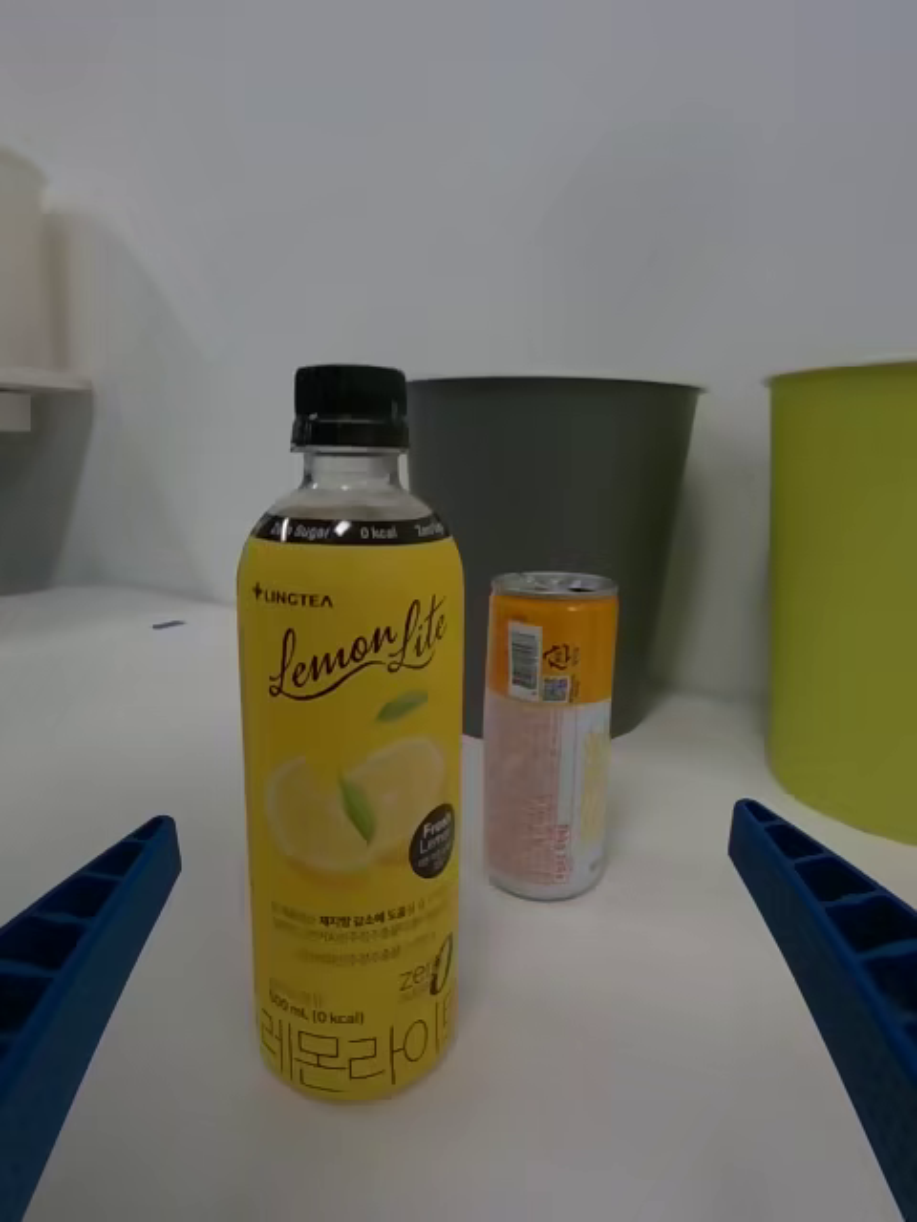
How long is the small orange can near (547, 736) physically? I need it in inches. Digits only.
5.4
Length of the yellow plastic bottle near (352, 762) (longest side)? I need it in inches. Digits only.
8.0
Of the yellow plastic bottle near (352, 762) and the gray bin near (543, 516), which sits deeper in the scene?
gray bin
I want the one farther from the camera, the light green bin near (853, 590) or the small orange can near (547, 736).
light green bin
